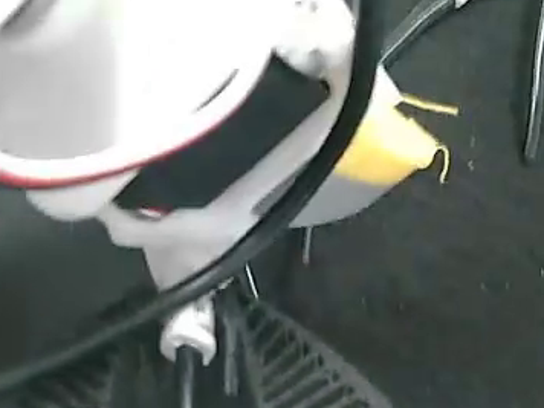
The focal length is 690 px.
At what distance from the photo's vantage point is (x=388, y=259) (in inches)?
9.14

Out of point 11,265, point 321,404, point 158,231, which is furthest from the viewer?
point 11,265

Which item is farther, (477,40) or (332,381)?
(477,40)

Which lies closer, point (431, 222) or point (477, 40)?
point (431, 222)

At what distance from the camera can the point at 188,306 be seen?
11.9 centimetres

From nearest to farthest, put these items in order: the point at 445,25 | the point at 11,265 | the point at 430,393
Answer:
1. the point at 11,265
2. the point at 430,393
3. the point at 445,25

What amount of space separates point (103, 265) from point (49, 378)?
0.112 meters

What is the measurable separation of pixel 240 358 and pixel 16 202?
11.7 cm

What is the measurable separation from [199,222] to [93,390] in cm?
3.5

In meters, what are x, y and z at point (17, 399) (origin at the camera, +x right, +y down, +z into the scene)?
(-0.035, 0.027, 0.094)

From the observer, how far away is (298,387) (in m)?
0.101

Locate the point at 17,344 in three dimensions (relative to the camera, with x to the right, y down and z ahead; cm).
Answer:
(-7.3, 4.0, 19.6)

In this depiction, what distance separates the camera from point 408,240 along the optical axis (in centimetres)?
23.6

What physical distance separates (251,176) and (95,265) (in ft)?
0.351

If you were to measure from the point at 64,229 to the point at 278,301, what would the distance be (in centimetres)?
7.0

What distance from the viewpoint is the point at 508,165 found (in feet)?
0.830

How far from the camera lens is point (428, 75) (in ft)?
0.837

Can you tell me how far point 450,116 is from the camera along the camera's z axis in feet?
0.829

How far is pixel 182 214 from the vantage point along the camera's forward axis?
0.120m

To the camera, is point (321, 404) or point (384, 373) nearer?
point (321, 404)

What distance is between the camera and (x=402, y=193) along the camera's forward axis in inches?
9.44

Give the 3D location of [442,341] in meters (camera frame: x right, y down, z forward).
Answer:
(0.055, 0.045, 0.229)
